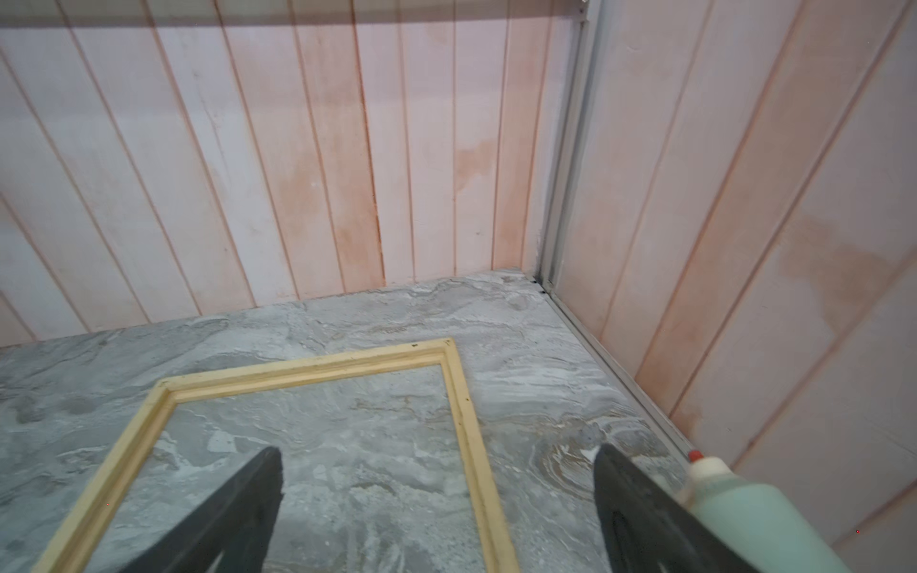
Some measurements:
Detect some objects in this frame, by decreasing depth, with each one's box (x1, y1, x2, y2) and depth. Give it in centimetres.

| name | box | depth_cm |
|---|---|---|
| light wooden frame | [32, 338, 519, 573] | 23.7 |
| pale green bottle | [686, 452, 850, 573] | 17.5 |

